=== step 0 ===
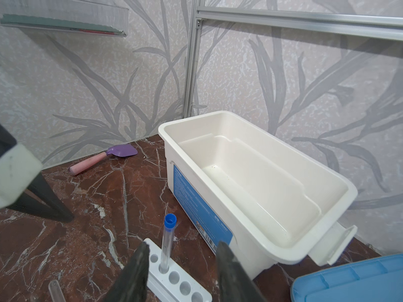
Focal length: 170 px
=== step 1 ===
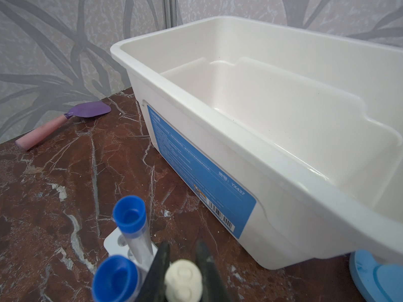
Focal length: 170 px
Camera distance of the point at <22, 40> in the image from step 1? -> 13 inches
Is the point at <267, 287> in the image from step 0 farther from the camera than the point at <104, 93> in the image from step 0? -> no
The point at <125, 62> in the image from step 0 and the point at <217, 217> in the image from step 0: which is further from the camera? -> the point at <125, 62> in the image from step 0
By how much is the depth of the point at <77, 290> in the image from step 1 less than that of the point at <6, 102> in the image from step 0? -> 8 inches
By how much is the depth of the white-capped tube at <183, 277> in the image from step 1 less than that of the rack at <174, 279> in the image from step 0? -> 8 inches
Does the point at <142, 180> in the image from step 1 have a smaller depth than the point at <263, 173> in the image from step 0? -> yes
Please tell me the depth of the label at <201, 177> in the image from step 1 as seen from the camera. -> 8 inches
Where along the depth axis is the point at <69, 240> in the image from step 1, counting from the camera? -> 8 inches
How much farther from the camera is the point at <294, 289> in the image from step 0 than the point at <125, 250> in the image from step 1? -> 6 inches
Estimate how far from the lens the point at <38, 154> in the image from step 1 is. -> 12 inches
